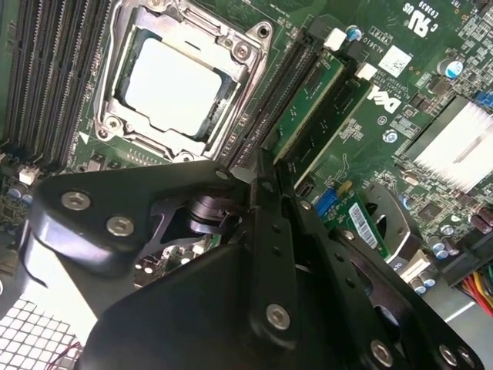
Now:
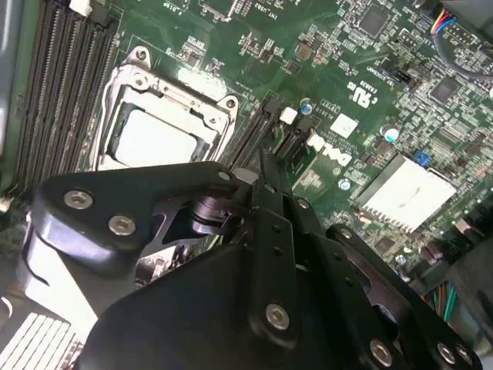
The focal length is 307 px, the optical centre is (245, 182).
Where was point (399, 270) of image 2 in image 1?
[445, 242]
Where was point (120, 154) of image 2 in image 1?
[130, 96]
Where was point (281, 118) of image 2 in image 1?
[327, 43]
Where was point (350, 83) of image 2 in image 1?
[407, 5]
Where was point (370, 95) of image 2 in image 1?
[429, 20]
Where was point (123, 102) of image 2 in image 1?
[136, 29]
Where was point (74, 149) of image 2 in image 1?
[75, 93]
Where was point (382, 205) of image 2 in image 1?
[433, 161]
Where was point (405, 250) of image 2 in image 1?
[453, 218]
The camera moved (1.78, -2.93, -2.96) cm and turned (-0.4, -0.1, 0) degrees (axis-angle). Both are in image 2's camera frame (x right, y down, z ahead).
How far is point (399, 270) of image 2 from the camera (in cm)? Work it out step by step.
In image 1: (445, 242)
Lens distortion: small
With the camera's turn undone = (445, 242) rotated by (0.4, 0.1, 0) degrees = (445, 240)
Parallax in x = 445 - 399 = 46 px
Pixels from centre = 445 - 245 = 200 px
Depth = (focal length * move right - pixels from centre * move ahead) / parallax = (307 * 1.78 - 200 * (-2.96)) / 46 = (546.46 - (-592)) / 46 = 1138.46 / 46 = 24.7 cm
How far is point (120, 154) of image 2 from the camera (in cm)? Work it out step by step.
In image 1: (130, 96)
Lens distortion: small
With the camera's turn undone = (130, 96) rotated by (0.4, 0.1, 0) degrees = (130, 94)
Parallax in y = 94 - 154 = -60 px
Pixels from centre = 94 - 182 = -88 px
Depth = (focal length * move down - pixels from centre * move ahead) / parallax = (307 * (-2.93) - (-88) * (-2.96)) / (-60) = (-899.51 - 260.48) / (-60) = -1159.99 / (-60) = 19.3 cm
